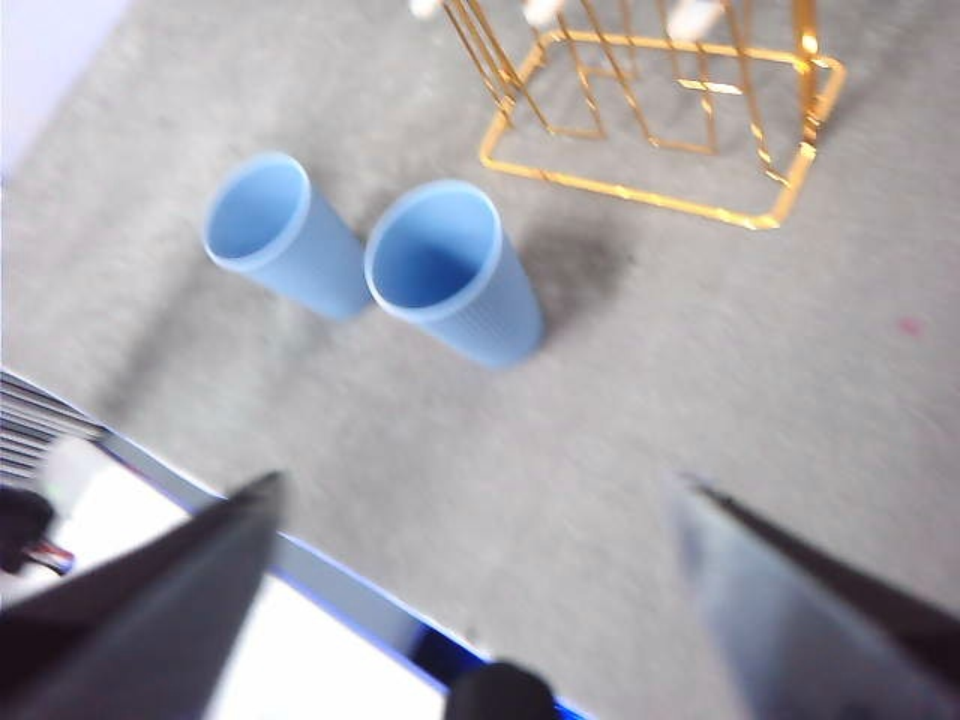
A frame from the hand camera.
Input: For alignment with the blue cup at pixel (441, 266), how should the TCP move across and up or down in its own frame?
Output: It's 3.2 cm left and 3.0 cm down in the gripper's frame.
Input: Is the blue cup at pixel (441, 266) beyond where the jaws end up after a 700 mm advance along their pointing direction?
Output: Nope
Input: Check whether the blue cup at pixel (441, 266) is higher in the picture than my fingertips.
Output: Yep.
